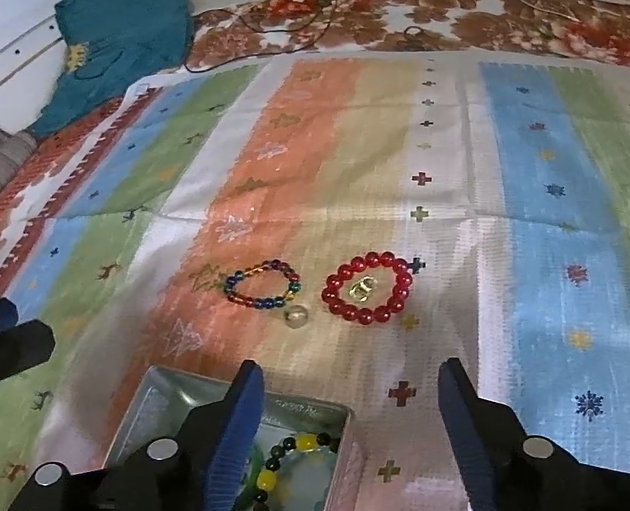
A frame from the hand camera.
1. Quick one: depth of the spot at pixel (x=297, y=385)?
Approximately 11.5 inches.
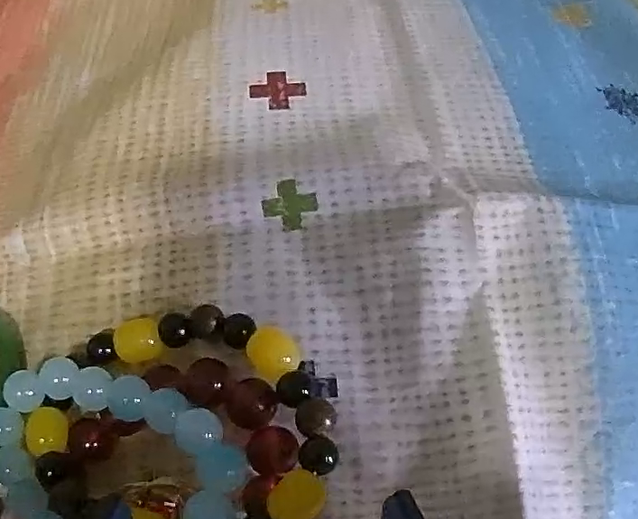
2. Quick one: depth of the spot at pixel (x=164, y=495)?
Approximately 4.7 inches.
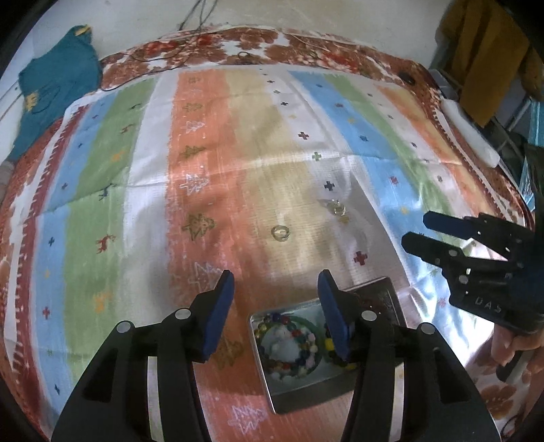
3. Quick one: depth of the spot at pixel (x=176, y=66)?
Approximately 18.0 inches.
